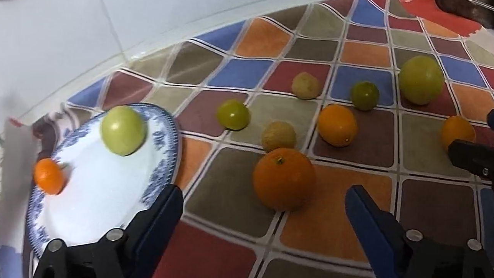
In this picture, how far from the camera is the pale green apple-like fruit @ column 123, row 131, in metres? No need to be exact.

0.20 m

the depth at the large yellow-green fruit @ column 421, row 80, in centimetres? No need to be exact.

18 cm

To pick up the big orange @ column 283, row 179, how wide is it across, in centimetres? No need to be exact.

4 cm

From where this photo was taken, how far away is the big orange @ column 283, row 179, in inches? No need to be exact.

5 in

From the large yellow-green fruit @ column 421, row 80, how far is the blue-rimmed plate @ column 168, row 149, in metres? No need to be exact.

0.24 m

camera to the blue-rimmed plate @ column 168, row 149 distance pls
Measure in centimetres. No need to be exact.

19 cm

